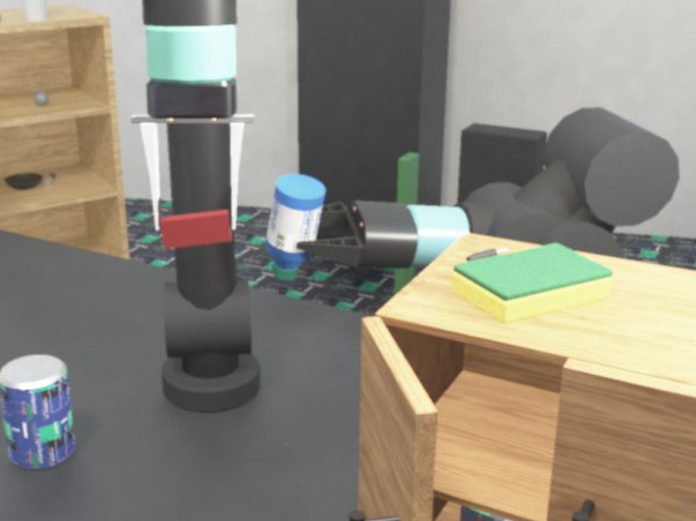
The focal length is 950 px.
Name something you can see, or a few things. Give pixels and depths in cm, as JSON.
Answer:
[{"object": "sponge", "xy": [531, 281], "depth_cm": 73.9}, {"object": "bottle", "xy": [292, 221], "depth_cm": 102.5}, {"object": "can", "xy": [36, 412], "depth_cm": 100.8}, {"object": "block", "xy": [195, 228], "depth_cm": 78.5}]

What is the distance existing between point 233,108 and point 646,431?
387 mm

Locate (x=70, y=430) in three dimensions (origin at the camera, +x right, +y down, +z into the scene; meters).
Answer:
(-0.313, 0.192, 1.054)

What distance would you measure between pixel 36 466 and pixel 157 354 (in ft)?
0.966

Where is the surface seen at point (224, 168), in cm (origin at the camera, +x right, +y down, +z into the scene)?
(-14.1, -10.5, 107.7)

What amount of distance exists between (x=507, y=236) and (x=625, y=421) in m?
0.436

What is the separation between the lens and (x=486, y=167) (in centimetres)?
203.2

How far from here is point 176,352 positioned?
1.141 meters

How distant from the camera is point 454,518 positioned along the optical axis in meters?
0.967

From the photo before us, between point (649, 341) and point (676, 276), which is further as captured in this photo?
point (676, 276)

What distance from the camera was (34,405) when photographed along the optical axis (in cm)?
100.4

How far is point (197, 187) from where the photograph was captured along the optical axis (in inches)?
42.06

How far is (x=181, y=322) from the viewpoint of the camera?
112.4 centimetres

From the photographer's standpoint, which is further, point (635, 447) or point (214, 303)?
point (214, 303)

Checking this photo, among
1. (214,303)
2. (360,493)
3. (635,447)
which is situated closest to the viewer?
(635,447)

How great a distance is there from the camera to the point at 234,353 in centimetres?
116.1

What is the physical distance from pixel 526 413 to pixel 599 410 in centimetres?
22.1

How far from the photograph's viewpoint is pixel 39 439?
1021 millimetres
